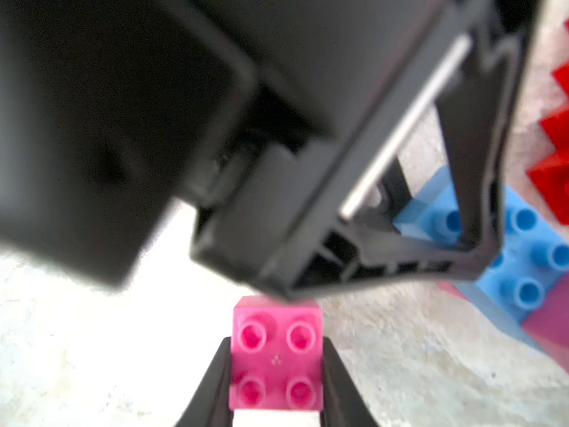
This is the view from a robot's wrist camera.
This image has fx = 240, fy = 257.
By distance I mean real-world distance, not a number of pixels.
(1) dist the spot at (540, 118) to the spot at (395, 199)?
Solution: approximately 95 millimeters
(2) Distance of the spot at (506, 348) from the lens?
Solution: approximately 120 millimeters
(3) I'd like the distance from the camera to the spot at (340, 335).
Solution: approximately 122 millimeters
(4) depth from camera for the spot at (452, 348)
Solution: approximately 121 millimeters
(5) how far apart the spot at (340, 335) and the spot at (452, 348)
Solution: approximately 57 millimeters
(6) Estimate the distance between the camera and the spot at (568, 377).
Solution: approximately 119 millimeters
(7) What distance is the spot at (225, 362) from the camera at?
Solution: approximately 81 millimeters
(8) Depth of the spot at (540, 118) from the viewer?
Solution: approximately 124 millimeters
